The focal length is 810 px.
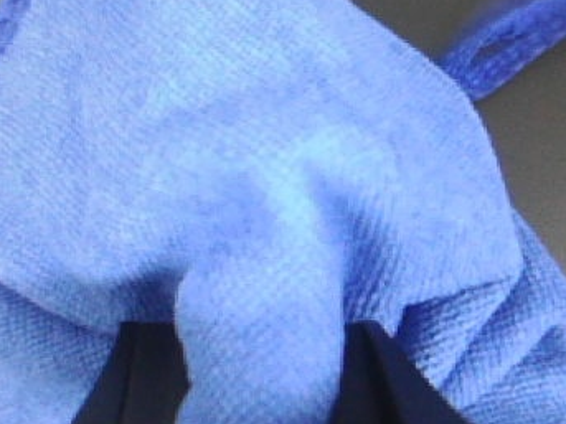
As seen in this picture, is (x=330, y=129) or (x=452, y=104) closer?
(x=330, y=129)

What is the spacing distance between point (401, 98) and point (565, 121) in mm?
40

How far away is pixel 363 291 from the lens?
10.8 centimetres

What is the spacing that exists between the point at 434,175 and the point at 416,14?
46 millimetres

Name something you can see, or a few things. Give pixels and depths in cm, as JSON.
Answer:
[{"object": "cloth", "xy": [218, 144], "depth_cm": 10.9}]

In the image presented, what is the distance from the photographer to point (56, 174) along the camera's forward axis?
0.122 m

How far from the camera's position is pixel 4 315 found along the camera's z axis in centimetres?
12.9

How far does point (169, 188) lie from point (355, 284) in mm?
28

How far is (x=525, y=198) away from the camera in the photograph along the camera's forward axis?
0.479ft

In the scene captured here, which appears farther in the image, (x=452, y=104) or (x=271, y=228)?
(x=452, y=104)

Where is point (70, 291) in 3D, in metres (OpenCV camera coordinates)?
(-0.031, 0.012, 0.119)

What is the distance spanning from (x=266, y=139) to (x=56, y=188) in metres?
0.034

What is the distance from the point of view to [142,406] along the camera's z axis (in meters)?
0.092

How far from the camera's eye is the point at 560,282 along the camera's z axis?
0.437 ft

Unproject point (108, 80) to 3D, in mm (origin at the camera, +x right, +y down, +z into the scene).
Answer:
(-26, -19, 118)

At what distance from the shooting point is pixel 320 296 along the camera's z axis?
0.101 meters

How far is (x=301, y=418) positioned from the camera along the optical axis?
0.293 feet
